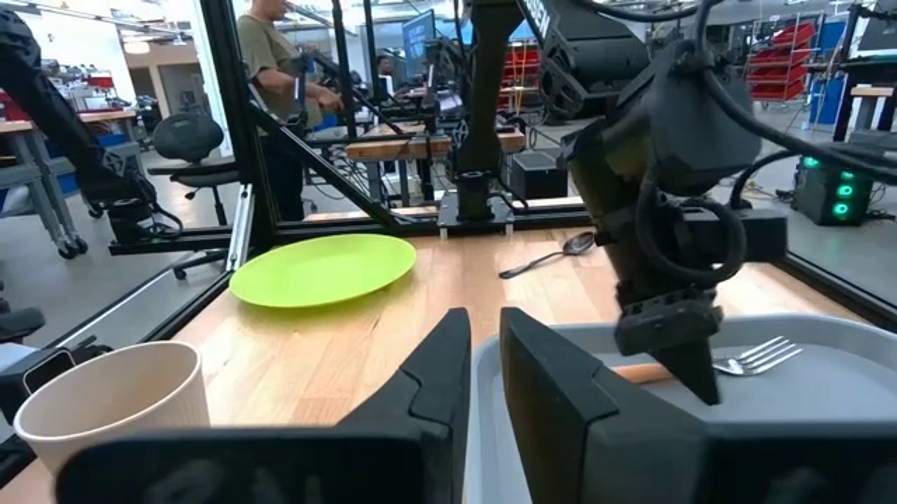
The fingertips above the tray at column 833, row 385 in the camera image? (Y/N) Y
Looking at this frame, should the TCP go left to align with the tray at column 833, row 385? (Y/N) N
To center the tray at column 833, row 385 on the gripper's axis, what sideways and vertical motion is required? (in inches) 11.2 inches right, 6.4 inches down
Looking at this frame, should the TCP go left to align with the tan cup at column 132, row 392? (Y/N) Y
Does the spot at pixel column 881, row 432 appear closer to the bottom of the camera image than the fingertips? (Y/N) Y
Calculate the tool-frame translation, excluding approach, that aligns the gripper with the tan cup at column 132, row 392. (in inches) 7.8 inches left, 4.6 inches down
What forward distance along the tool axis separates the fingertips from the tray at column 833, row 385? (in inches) 7.5 inches
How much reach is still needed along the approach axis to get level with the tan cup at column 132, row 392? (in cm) 12.4 centimeters
